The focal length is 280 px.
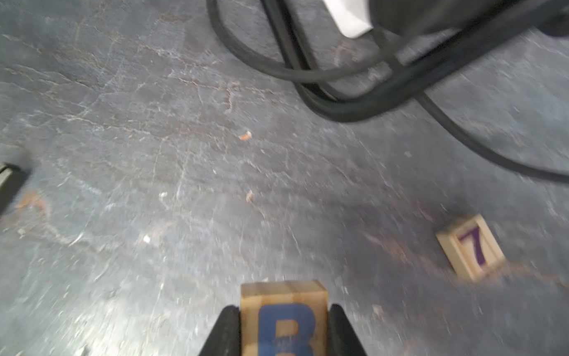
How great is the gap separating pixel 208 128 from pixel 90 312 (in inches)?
5.11

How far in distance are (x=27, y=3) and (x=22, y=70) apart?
5.0cm

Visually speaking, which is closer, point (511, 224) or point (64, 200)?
point (64, 200)

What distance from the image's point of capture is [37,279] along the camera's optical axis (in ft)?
0.565

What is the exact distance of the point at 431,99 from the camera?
0.220 m

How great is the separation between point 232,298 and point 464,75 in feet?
0.792

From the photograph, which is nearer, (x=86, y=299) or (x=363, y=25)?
(x=86, y=299)

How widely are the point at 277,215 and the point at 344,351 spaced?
0.123 meters

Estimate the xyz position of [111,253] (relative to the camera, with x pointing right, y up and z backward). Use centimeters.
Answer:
(-11.0, -4.5, -17.9)

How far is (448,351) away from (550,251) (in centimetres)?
10.8

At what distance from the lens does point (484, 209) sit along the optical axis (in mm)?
210

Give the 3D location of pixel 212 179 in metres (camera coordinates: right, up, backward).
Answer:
(-0.050, -0.001, -0.192)

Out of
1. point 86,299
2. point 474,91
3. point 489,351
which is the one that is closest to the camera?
point 86,299

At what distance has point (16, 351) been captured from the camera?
165 millimetres

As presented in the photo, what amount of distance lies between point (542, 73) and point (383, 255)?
207mm

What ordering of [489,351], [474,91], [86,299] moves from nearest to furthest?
1. [86,299]
2. [489,351]
3. [474,91]

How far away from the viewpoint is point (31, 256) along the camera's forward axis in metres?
0.174

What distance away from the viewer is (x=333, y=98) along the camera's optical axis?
19.5cm

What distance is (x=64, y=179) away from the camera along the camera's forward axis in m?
0.183

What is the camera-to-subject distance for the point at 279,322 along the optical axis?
0.303 ft

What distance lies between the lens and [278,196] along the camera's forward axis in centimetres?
19.5

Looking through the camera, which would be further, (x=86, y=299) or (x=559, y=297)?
(x=559, y=297)

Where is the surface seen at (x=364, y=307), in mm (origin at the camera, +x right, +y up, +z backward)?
(54, -81, -190)
